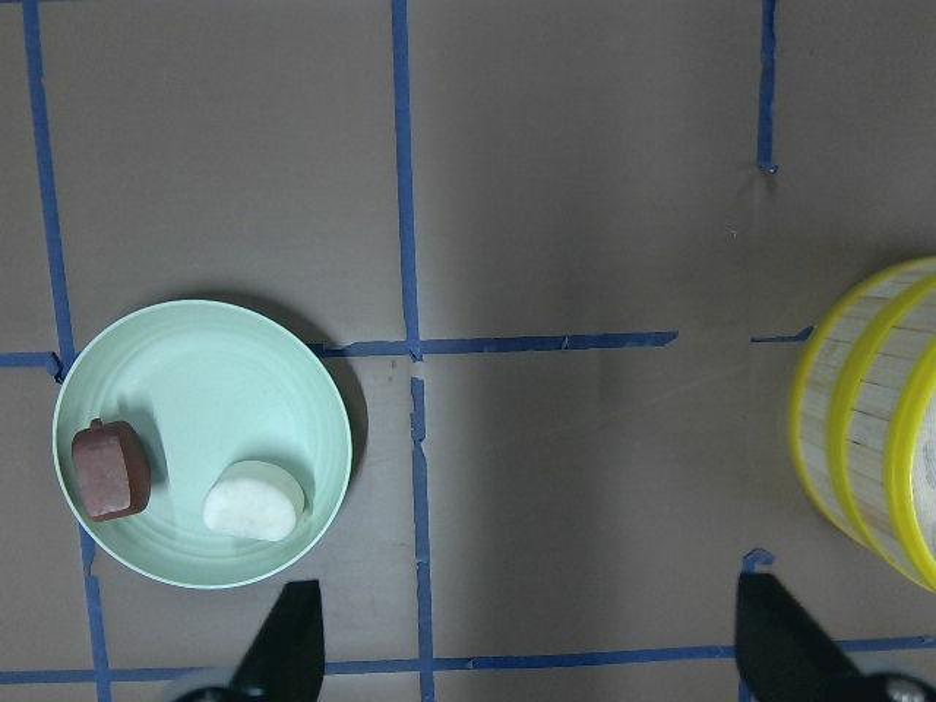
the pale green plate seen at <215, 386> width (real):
19.9 centimeters.
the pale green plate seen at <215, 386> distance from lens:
47.3 centimeters.
